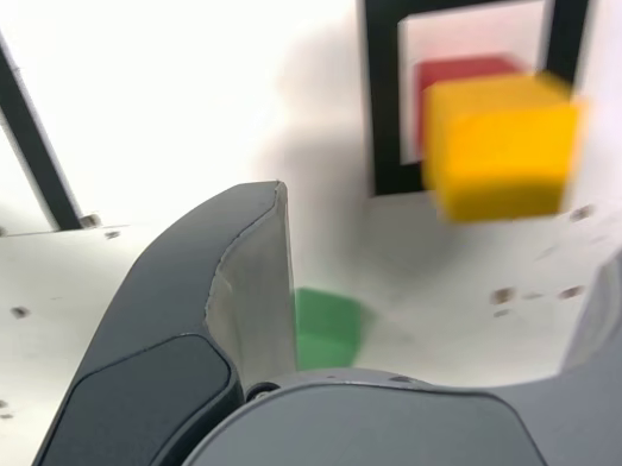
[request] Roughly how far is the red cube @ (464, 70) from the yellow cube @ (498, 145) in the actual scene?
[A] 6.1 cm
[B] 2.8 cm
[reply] [A] 6.1 cm
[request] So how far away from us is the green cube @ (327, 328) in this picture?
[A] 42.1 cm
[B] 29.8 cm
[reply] [B] 29.8 cm
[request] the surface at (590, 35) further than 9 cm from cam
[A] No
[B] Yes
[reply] [B] Yes
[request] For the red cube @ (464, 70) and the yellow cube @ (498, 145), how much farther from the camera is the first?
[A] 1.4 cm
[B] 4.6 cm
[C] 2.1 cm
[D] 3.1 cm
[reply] [B] 4.6 cm
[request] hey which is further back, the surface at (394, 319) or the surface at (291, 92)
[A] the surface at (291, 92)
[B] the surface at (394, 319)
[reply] [B] the surface at (394, 319)
